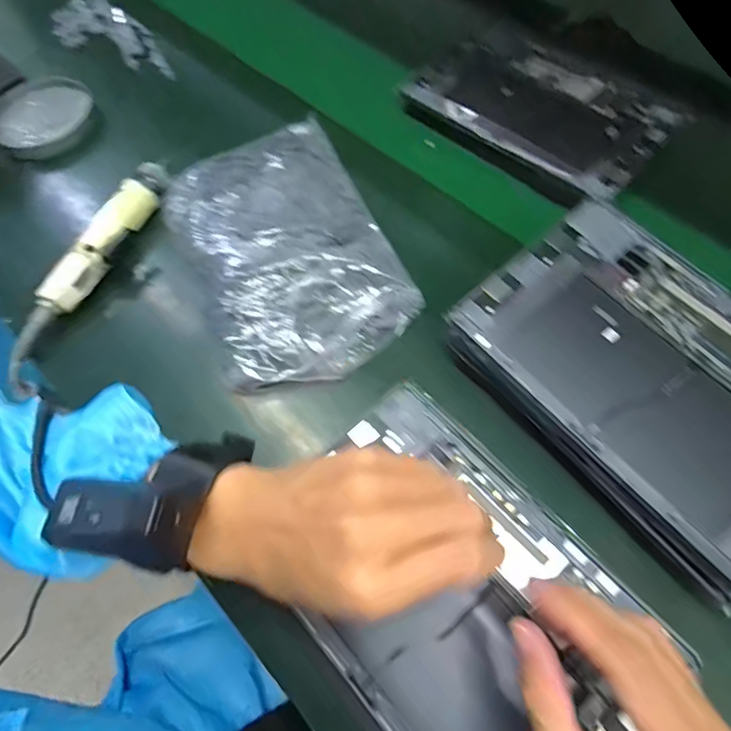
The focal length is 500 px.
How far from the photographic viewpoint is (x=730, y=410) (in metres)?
0.336

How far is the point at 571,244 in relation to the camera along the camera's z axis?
1.289ft

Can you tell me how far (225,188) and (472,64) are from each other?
0.315m

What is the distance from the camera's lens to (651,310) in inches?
14.43

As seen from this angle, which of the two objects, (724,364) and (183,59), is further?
(183,59)

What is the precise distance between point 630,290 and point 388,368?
19.7cm

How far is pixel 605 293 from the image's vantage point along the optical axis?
14.78 inches

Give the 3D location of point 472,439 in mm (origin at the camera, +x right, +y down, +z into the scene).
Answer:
(79, 54, 367)

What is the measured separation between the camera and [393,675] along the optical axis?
0.359 metres

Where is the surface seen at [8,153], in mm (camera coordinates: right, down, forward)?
(-397, -235, 555)

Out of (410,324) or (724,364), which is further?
(410,324)

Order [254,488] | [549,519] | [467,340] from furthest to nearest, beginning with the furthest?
1. [467,340]
2. [549,519]
3. [254,488]

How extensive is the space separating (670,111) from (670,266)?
23.9 centimetres

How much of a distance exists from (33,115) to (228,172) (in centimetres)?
28.5

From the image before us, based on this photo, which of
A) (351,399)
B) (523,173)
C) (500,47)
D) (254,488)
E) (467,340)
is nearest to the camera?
(254,488)

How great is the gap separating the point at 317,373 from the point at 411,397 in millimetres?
87

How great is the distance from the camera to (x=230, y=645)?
495mm

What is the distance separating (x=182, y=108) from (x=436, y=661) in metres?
0.664

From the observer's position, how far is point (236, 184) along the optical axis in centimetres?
49.0

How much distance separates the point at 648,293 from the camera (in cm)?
37.0

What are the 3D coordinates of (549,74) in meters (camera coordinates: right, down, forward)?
(0.202, -0.321, 0.550)

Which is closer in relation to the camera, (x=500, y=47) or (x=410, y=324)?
(x=410, y=324)

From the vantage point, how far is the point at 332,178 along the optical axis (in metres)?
0.483
